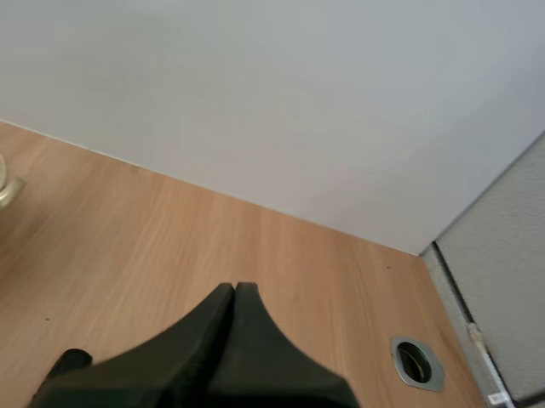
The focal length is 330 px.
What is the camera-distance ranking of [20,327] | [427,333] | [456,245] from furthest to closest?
[456,245] > [427,333] > [20,327]

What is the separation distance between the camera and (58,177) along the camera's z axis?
1.447 ft

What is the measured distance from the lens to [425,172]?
51.8cm

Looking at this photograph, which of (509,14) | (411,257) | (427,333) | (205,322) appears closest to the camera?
(205,322)

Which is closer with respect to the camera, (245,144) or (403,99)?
(403,99)

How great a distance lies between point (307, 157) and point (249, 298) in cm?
41.8

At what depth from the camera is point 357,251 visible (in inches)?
22.62

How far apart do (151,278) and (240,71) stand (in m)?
0.280

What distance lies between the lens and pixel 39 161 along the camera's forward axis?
1.468 feet

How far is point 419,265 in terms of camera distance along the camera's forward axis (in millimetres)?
616

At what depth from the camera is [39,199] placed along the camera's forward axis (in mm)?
406

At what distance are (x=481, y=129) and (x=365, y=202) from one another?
0.198 metres

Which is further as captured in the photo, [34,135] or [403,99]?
[34,135]

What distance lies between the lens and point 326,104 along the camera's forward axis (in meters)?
0.449

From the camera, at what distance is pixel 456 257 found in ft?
1.875

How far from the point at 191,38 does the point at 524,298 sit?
55.7cm

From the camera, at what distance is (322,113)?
1.498ft

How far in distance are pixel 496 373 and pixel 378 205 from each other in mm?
290

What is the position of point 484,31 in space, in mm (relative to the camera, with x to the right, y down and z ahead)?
(248, -209, 386)

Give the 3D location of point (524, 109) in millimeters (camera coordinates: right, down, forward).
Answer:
(344, -135, 448)

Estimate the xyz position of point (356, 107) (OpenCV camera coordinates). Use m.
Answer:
(0.112, -0.137, 0.450)

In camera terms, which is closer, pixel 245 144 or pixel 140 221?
pixel 140 221

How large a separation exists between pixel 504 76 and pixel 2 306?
0.620 meters
